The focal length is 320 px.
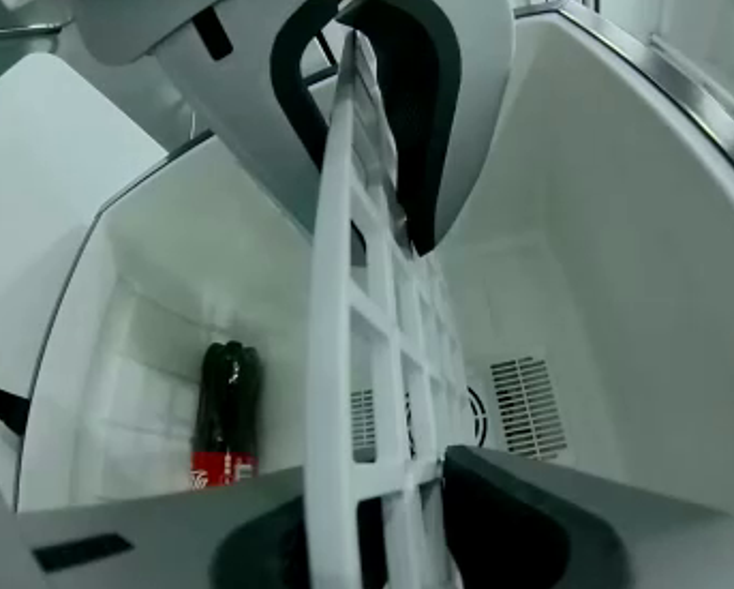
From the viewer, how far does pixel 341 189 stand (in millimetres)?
91

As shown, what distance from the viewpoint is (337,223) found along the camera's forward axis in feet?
0.275

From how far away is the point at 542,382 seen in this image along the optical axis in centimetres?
23.5

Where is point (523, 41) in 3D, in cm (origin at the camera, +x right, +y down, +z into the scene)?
(8.9, -15.7, 15.2)

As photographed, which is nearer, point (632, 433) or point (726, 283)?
point (726, 283)

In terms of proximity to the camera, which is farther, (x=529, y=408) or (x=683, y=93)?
(x=529, y=408)

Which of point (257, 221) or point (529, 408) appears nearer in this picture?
point (529, 408)

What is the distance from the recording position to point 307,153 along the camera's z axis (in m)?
0.089

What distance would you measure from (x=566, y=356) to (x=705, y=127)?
210mm

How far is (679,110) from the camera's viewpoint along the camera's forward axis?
2.95 inches

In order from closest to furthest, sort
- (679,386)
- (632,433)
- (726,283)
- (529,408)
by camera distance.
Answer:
(726,283)
(679,386)
(632,433)
(529,408)

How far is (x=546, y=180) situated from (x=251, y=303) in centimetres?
34.2

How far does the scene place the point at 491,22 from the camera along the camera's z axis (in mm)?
71

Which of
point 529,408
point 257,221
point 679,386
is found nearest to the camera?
point 679,386

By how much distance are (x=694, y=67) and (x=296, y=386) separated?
5594 mm

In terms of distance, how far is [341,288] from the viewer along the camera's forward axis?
0.072 meters

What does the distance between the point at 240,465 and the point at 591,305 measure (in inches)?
13.26

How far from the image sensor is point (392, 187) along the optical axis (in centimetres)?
11.2

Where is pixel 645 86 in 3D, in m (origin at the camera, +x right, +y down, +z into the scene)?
(0.108, -0.086, 0.086)

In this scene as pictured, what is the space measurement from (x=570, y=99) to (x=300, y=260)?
0.892ft

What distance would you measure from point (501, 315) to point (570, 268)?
75 millimetres

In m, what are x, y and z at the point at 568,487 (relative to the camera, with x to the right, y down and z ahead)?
(0.044, 0.045, 0.058)

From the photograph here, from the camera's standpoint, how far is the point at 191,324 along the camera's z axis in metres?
0.341
